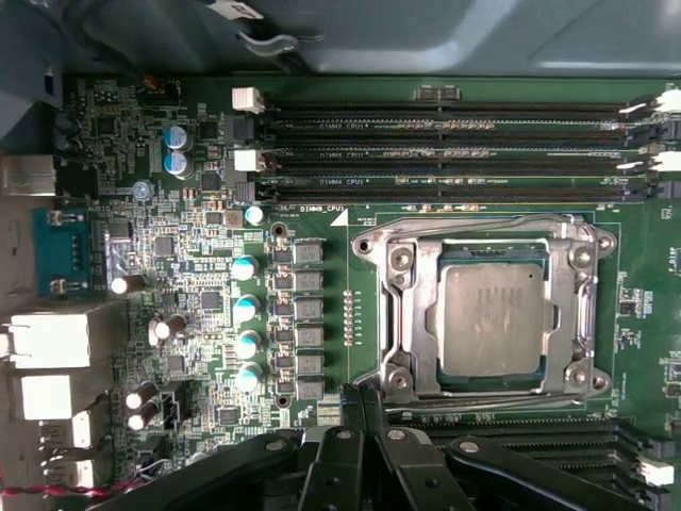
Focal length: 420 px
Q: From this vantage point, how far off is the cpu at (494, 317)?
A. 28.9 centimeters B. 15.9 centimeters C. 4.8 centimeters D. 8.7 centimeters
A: B. 15.9 centimeters
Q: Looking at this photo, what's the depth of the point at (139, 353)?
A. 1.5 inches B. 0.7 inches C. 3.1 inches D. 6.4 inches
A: D. 6.4 inches
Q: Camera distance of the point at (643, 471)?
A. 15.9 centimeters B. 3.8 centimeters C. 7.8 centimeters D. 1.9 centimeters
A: A. 15.9 centimeters
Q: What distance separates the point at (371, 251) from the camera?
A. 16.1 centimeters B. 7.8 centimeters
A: A. 16.1 centimeters
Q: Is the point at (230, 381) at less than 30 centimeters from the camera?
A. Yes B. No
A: A. Yes
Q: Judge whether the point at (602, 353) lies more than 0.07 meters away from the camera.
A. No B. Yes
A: B. Yes
